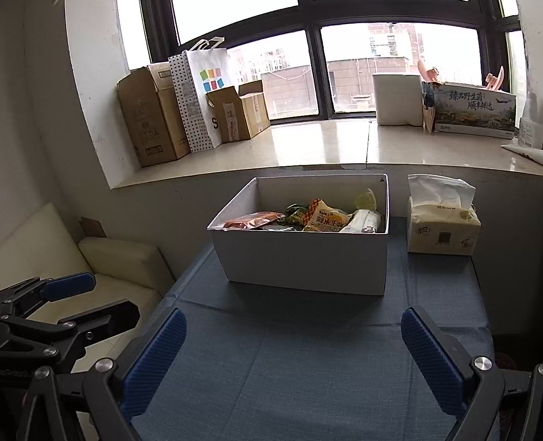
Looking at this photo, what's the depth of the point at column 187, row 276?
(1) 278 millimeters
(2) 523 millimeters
2
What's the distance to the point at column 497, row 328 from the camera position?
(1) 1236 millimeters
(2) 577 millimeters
2
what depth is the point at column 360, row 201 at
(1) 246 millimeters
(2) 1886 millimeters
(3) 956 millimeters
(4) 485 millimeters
4
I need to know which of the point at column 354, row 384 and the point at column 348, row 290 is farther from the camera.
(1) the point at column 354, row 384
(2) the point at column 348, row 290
2
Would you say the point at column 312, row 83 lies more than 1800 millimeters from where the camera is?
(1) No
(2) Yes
1
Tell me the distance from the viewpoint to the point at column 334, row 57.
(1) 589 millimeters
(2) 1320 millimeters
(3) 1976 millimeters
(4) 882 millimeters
4
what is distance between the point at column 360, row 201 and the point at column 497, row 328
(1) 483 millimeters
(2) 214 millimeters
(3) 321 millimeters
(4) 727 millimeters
4
